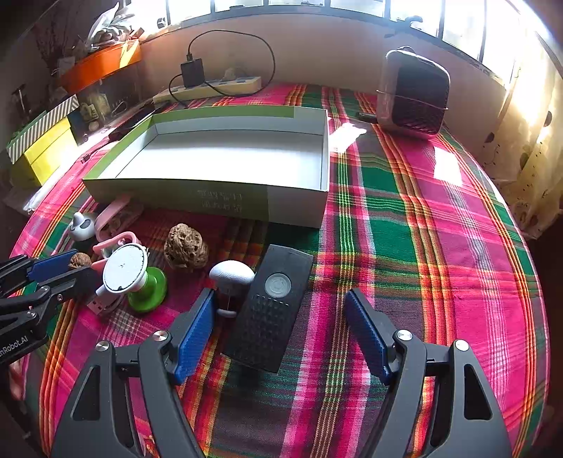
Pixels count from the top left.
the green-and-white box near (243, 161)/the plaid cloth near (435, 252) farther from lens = the green-and-white box
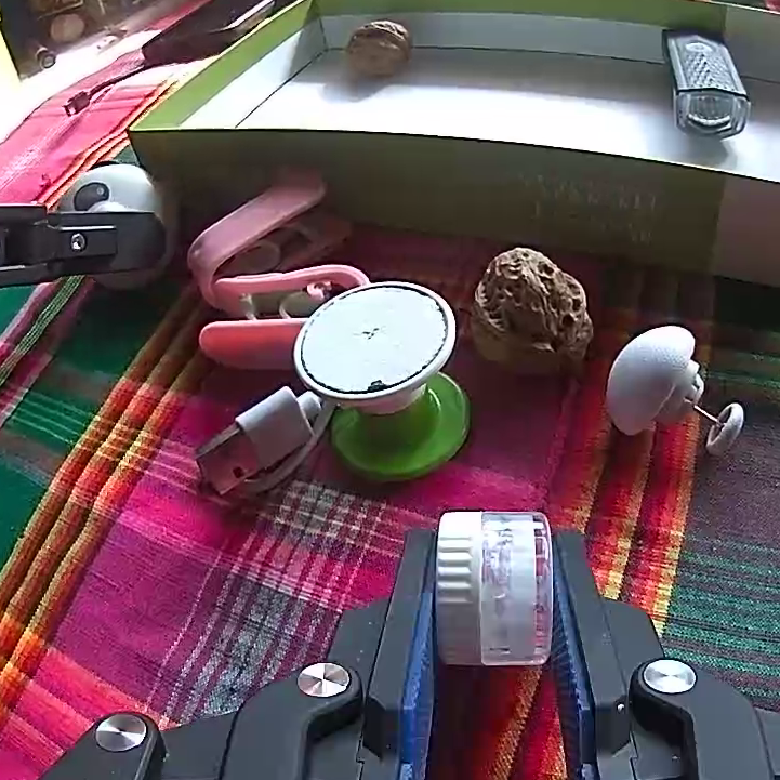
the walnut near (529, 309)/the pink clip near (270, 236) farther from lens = the pink clip
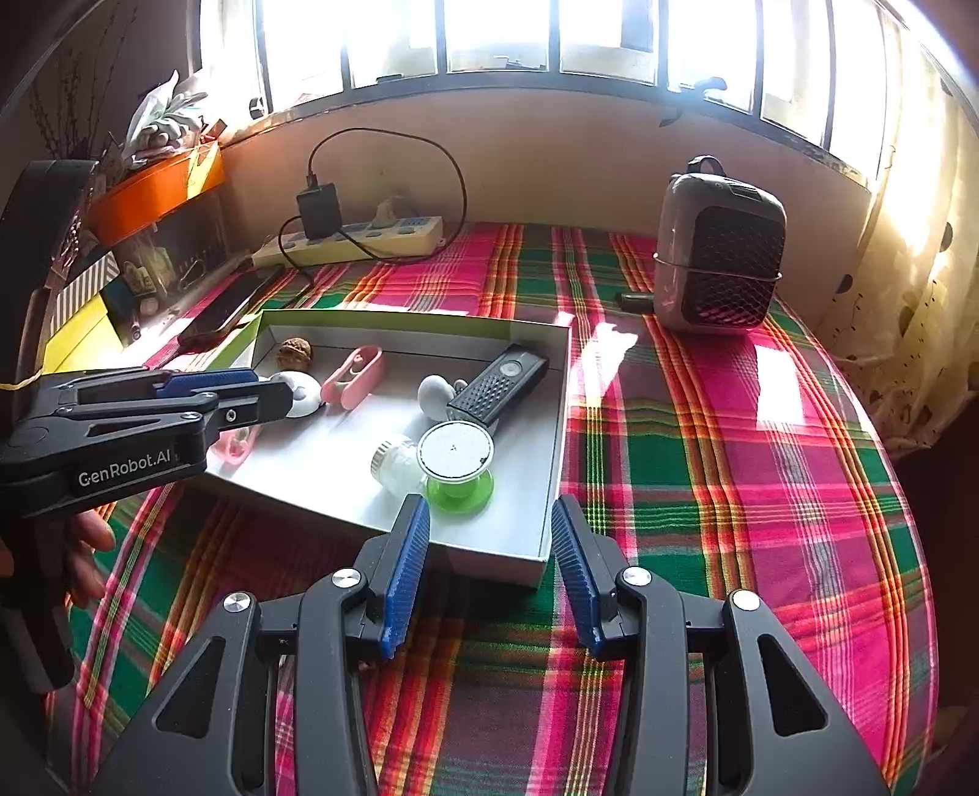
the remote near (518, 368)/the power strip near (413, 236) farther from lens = the power strip
